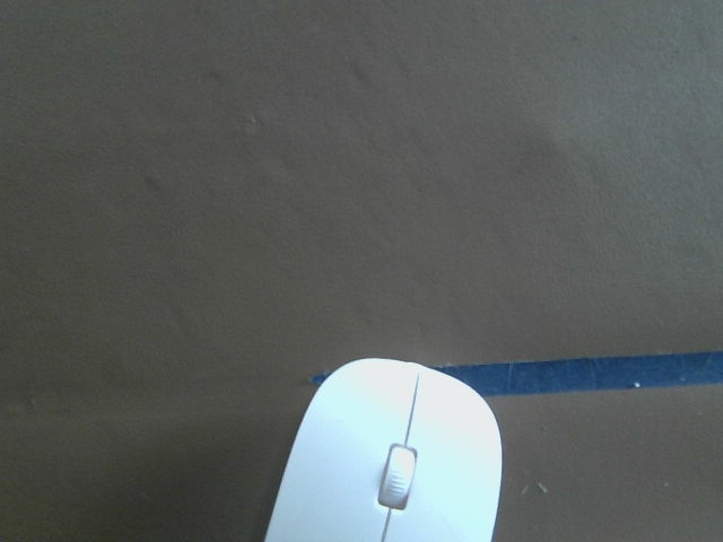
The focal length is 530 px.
So how far away from us is the mouse located at column 390, row 464 in this picture? Answer in metres.
=> approx. 0.131 m
So how far away from us is point column 88, row 446 in this picture? Answer in metres.
=> approx. 0.155 m
So how far away from us is point column 125, row 256 in this picture? Answer in metres.
=> approx. 0.153 m
